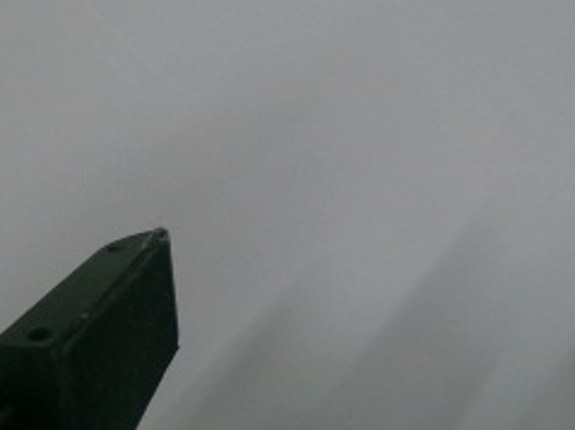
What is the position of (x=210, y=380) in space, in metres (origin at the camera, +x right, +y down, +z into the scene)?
(-0.018, 0.040, 0.126)

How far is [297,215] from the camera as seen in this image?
14.6 cm

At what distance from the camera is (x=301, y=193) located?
149 mm

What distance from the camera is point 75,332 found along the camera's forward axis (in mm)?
68

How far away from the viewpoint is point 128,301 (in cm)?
8.1

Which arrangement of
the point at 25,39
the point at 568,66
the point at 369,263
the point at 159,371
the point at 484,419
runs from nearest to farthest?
the point at 159,371 < the point at 484,419 < the point at 369,263 < the point at 568,66 < the point at 25,39

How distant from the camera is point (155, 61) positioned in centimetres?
18.1

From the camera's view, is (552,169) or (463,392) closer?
(463,392)

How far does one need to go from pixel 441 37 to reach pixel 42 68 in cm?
13.6

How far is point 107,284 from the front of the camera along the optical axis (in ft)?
0.257

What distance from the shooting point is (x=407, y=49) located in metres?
0.172

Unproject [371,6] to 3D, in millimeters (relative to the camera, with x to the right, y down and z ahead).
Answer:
(30, -74, 184)

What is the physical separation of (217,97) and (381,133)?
54 millimetres

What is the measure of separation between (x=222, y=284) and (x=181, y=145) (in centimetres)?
4.9

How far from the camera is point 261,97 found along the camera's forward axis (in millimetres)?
168

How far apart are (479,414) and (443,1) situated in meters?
0.138

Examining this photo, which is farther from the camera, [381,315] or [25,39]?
[25,39]

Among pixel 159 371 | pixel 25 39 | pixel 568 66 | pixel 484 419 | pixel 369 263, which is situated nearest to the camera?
pixel 159 371

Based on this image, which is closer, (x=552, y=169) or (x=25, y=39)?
(x=552, y=169)

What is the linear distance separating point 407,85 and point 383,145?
0.082 feet

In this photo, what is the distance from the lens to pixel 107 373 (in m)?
0.075

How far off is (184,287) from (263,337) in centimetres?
2.6

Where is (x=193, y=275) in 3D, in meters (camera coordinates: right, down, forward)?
(-0.024, 0.016, 0.141)
